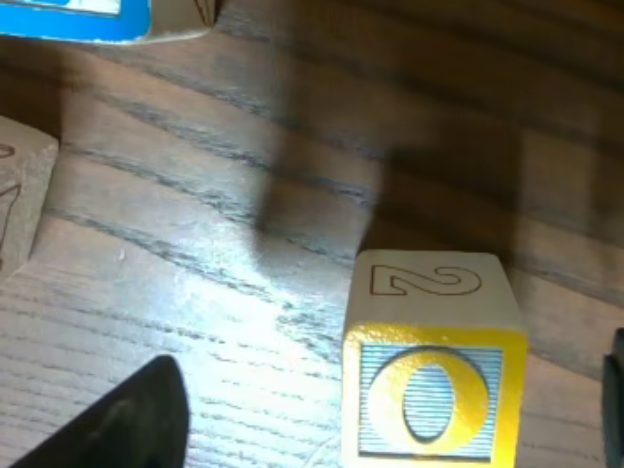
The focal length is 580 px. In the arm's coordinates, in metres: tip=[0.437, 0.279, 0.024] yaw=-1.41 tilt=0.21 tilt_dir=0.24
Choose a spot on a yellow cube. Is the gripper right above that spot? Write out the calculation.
Yellow cube: at (438, 346)
Where the gripper would land: (377, 394)
Gap right in the image ≈ 0.010 m
Gap up in the image ≈ 0.010 m
Image right, in the arm's axes = (cos(yaw), sin(yaw)) = (cos(-1.41), sin(-1.41)) = (0.160, -0.987)
Image up, in the arm's axes = (-sin(yaw), cos(yaw)) = (0.987, 0.160)
Move = gap right * image right + gap up * image up = 0.010 * (0.160, -0.987) + 0.010 * (0.987, 0.160) = (0.011, -0.008) m
New position = tip + move = (0.437, 0.279) + (0.011, -0.008) = (0.448, 0.271) m
Length of the move = sqrt(0.011^2 + (-0.008)^2) = 0.014 m
Lined up (within 0.02 m)? 0.014 < 0.02, so yes
